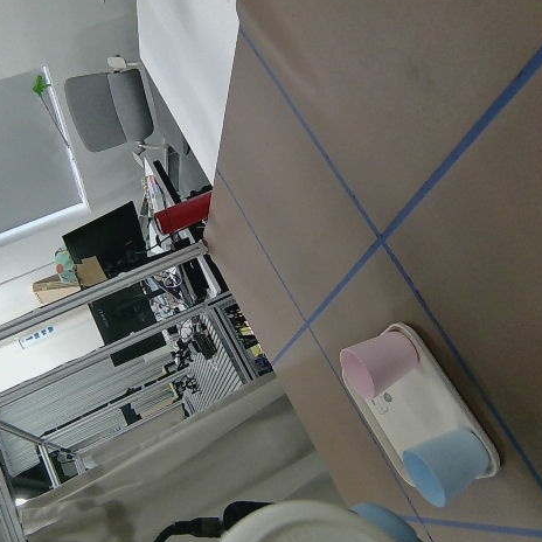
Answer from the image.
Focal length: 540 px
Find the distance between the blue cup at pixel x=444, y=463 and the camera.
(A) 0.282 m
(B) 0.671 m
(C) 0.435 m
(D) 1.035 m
B
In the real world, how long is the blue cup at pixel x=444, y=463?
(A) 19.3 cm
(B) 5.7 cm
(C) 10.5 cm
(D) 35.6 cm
C
